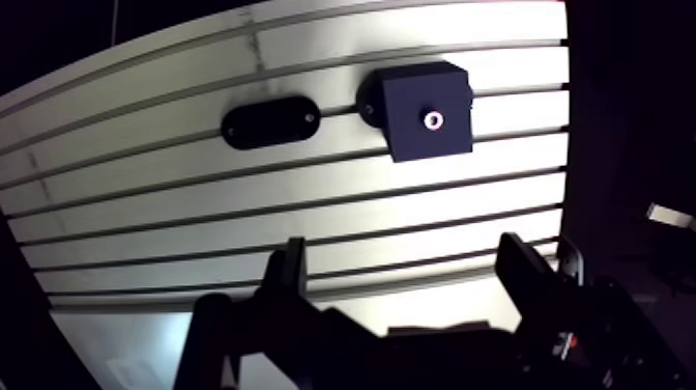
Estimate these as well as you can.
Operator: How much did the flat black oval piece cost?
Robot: The photo can't tell us its price.
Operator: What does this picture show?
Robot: A dark gripper's two fingers reach over a pale, grooved surface that holds a dark boxy block with a round peg or hole and a flat black oval piece, with dark surroundings on the sides.
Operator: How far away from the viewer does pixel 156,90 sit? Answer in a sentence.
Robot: Relative to the camera, pixel 156,90 sits at a depth of 15.3 inches.
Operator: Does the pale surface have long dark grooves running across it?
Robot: Yes, several long dark grooves run across it.
